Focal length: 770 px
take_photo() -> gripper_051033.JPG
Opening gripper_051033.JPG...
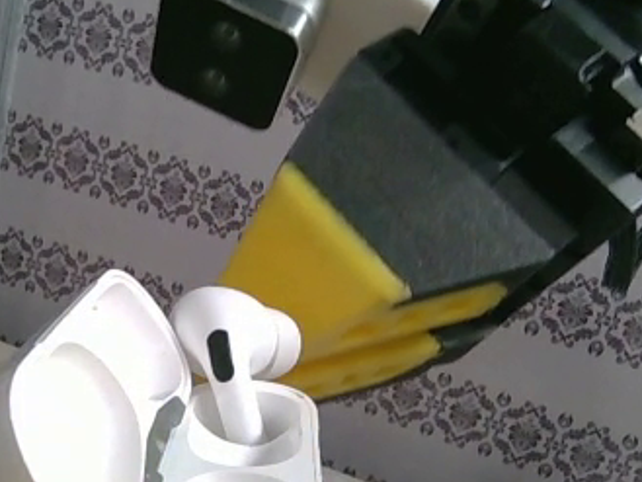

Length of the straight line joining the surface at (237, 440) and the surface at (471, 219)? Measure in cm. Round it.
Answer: 7 centimetres
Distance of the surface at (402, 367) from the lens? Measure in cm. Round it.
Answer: 20 centimetres
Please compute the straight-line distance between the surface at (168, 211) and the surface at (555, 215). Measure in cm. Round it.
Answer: 69 centimetres
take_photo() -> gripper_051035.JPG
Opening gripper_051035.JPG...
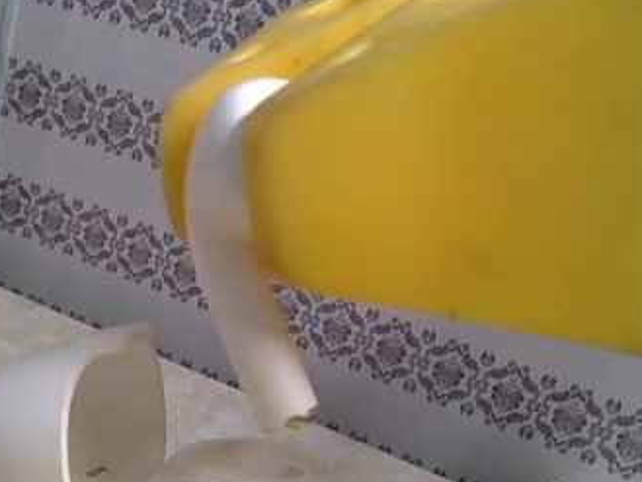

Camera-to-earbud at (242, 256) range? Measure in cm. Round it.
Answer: 7 centimetres
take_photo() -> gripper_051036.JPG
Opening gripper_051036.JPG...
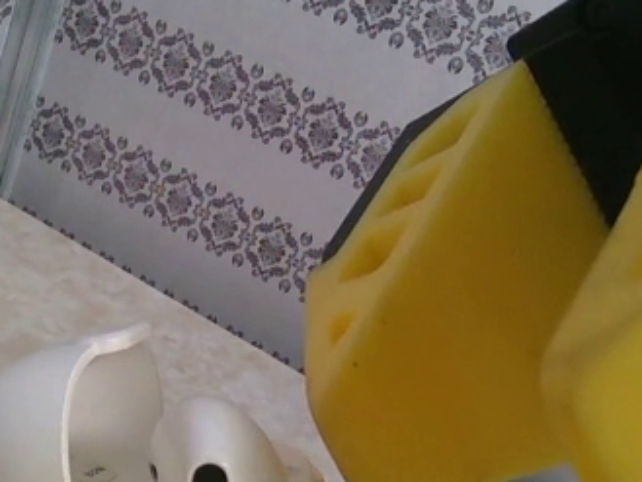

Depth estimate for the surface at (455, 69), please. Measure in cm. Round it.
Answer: 74 centimetres
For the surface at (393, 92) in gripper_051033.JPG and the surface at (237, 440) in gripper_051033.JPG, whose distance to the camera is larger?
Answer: the surface at (393, 92) in gripper_051033.JPG
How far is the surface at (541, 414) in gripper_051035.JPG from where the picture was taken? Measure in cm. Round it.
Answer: 76 centimetres
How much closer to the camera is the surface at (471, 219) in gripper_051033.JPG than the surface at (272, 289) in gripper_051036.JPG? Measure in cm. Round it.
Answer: 67 centimetres
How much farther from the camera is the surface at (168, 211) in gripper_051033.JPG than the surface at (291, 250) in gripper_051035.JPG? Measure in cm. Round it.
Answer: 76 centimetres
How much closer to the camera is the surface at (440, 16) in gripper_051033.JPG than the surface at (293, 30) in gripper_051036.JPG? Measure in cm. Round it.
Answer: 59 centimetres
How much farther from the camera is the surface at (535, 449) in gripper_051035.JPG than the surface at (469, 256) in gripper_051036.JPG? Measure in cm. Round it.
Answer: 67 centimetres
